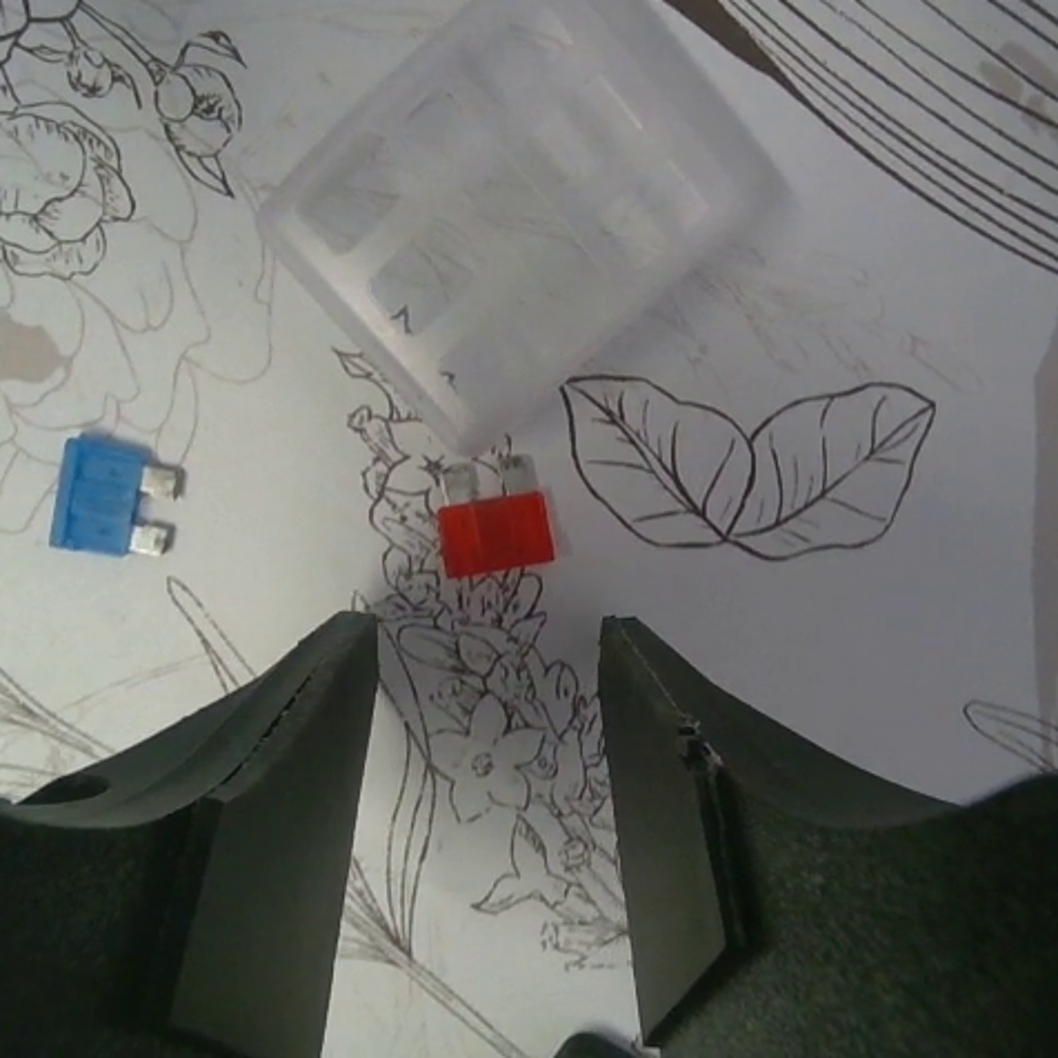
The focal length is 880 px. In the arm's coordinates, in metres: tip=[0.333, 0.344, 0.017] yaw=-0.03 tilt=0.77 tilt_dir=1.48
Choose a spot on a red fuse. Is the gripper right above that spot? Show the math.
Red fuse: pixel (501, 534)
Going straight down, the gripper lands at: (466, 626)
Gap right in the image ≈ 0.005 m
Gap up in the image ≈ 0.017 m
Image right, in the arm's axes = (cos(yaw), sin(yaw)) = (cos(-0.03), sin(-0.03)) = (1.000, -0.030)
Image up, in the arm's axes = (-sin(yaw), cos(yaw)) = (0.030, 1.000)
Move = gap right * image right + gap up * image up = 0.005 * (1.000, -0.030) + 0.017 * (0.030, 1.000) = (0.006, 0.017) m
New position = tip + move = (0.333, 0.344) + (0.006, 0.017) = (0.339, 0.361) m
Length of the move = sqrt(0.006^2 + 0.017^2) = 0.018 m
Lined up (within 0.02 m)? 0.018 < 0.02, so yes
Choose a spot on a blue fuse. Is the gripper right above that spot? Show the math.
Blue fuse: pixel (105, 478)
Going straight down, the gripper lands at: (466, 626)
Gap right in the image ≈ -0.061 m
Gap up in the image ≈ 0.027 m
Image right, in the arm's axes = (cos(yaw), sin(yaw)) = (cos(-0.03), sin(-0.03)) = (1.000, -0.030)
Image up, in the arm's axes = (-sin(yaw), cos(yaw)) = (0.030, 1.000)
Move = gap right * image right + gap up * image up = -0.061 * (1.000, -0.030) + 0.027 * (0.030, 1.000) = (-0.060, 0.029) m
New position = tip + move = (0.333, 0.344) + (-0.060, 0.029) = (0.273, 0.373) m
Length of the move = sqrt((-0.060)^2 + 0.029^2) = 0.067 m
Lined up (within 0.02 m)? 0.067 >= 0.02, so no
